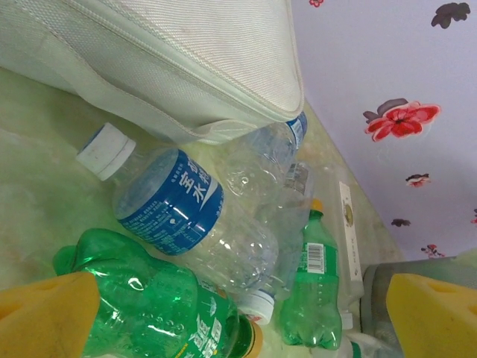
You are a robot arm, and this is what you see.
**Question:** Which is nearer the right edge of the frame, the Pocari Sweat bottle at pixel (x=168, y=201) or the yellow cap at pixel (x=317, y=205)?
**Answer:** the yellow cap

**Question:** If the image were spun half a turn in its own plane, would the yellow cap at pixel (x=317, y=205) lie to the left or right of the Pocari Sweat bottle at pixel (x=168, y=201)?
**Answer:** left

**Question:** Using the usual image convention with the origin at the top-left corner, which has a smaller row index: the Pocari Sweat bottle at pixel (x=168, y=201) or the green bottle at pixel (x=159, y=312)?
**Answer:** the Pocari Sweat bottle

